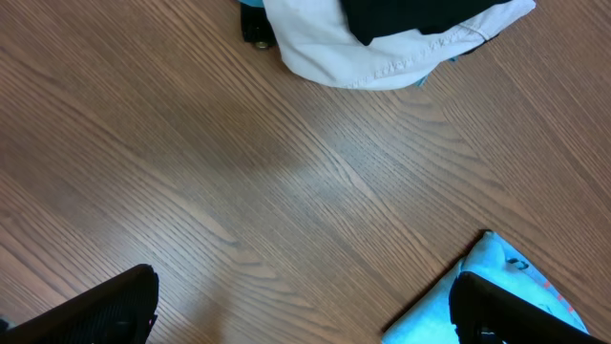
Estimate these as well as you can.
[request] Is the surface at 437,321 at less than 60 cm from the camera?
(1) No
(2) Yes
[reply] 2
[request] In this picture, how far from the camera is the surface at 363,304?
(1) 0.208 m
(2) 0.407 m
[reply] 2
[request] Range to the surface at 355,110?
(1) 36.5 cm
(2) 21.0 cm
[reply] 1
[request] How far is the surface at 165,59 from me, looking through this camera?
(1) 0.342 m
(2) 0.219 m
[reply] 1
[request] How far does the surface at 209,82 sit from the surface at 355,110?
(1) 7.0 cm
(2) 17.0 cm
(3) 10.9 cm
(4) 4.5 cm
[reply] 2
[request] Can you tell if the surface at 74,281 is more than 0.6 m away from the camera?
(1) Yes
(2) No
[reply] 2
